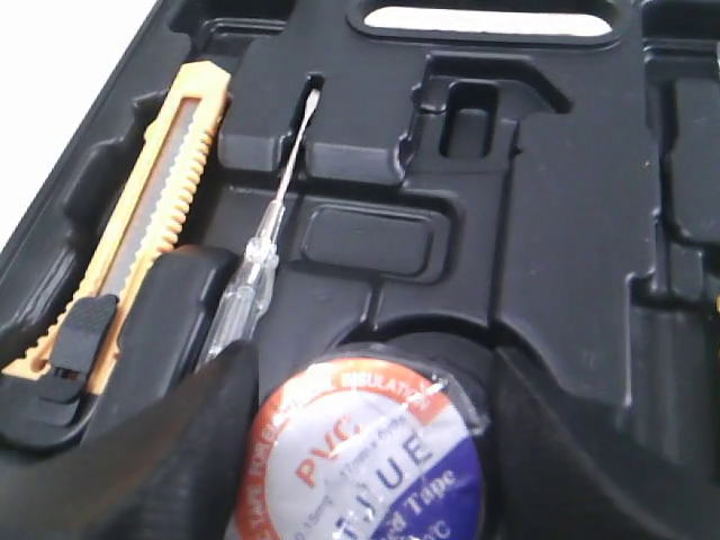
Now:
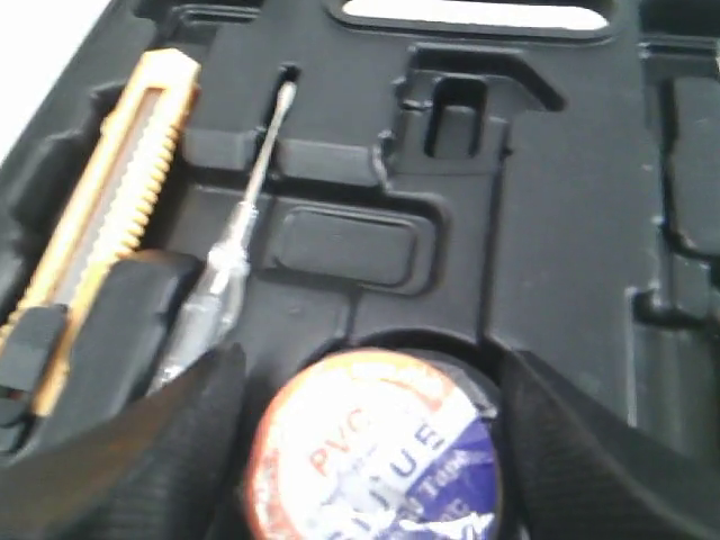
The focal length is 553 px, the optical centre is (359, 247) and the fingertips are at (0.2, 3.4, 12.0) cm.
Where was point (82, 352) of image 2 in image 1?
[130, 338]
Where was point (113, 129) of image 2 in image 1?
[154, 136]
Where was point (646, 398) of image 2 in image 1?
[641, 373]
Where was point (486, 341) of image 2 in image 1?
[496, 323]
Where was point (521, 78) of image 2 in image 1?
[531, 82]
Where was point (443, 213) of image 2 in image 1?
[457, 208]
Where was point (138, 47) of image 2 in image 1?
[176, 60]
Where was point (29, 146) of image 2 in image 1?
[78, 152]
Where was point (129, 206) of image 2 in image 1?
[169, 205]
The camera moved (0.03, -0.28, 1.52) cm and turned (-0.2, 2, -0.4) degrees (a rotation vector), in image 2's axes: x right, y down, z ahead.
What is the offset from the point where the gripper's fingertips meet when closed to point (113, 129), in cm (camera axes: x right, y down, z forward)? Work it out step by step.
Same point in image 1: (154, 136)
Lens distortion: small
With the camera's turn undone = (154, 136) rotated by (0.2, -2, 0.4) degrees = (132, 131)
Shift in x = 132 − 113 = 19 px
Pixels from centre = 132 − 359 = -227 px
Depth = (focal length × move right − pixels from centre × move ahead) / shift = (553 × 0.03 − (-227) × 1.52) / 19 = (16.59 − (-345.04)) / 19 = 361.63 / 19 = 19.0 cm
Right of the camera = (x − centre x) × depth / focal length = (113 − 359) × 19.0 / 553 = -8.5 cm
Down from the camera = (y − centre y) × depth / focal length = (129 − 247) × 19.0 / 553 = -4.1 cm
From the fingertips = (right, down, depth) − fingertips = (-8.5, -4.1, 19.0) − (0.2, 3.4, 12.0) = (-8.7, -7.5, 7.0) cm
Would the fingertips close on that exact spot? no
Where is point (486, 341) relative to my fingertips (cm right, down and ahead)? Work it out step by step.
Same point in image 1: (496, 323)
Lens distortion: small
With the camera's turn undone = (496, 323) rotated by (0.2, -2, 0.4) degrees = (475, 321)
Shift in y = 321 − 341 = -20 px
Pixels from centre = 321 − 247 = 74 px
Depth = (focal length × move down − pixels from centre × move ahead) / shift = (553 × (-0.28) − 74 × 1.52) / (-20) = (-154.84 − 112.48) / (-20) = -267.32 / (-20) = 13.4 cm
Right of the camera = (x − centre x) × depth / focal length = (486 − 359) × 13.4 / 553 = 3.1 cm
Down from the camera = (y − centre y) × depth / focal length = (341 − 247) × 13.4 / 553 = 2.3 cm
From the fingertips = (right, down, depth) − fingertips = (3.1, 2.3, 13.4) − (0.2, 3.4, 12.0) = (2.9, -1.1, 1.4) cm
Would the fingertips close on that exact spot? no
